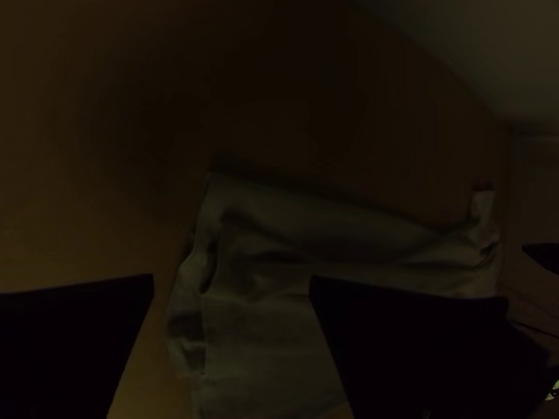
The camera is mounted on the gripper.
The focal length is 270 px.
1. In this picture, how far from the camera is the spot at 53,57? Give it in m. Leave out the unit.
0.090
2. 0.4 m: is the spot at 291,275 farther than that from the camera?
no
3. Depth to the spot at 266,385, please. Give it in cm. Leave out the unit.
17.9
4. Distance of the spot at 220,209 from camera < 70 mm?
no
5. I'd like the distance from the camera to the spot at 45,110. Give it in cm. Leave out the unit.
9.4
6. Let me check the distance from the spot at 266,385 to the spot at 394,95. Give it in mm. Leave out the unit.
278
